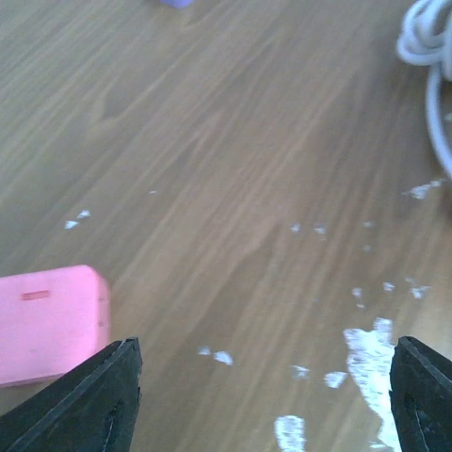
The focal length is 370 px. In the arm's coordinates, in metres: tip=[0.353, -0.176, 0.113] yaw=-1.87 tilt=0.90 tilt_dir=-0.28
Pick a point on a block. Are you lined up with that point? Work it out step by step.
Block: at (37, 325)
Where the gripper would land if it went straight down: (269, 384)
Offset right in the picture ≈ -0.115 m
Offset up in the picture ≈ 0.028 m
Picture right, in the arm's axes = (cos(yaw), sin(yaw)) = (cos(-1.87), sin(-1.87)) = (-0.295, -0.956)
Picture up, in the arm's axes = (-sin(yaw), cos(yaw)) = (0.956, -0.295)
Move = offset right · picture right + offset up · picture up = -0.115 · (-0.295, -0.956) + 0.028 · (0.956, -0.295) = (0.061, 0.102) m
Target = tip + move = (0.353, -0.176) + (0.061, 0.102) = (0.414, -0.074) m
Length of the move = √(0.061² + 0.102²) = 0.119 m
Lined up (within 0.02 m)? 0.119 ≥ 0.02, so no
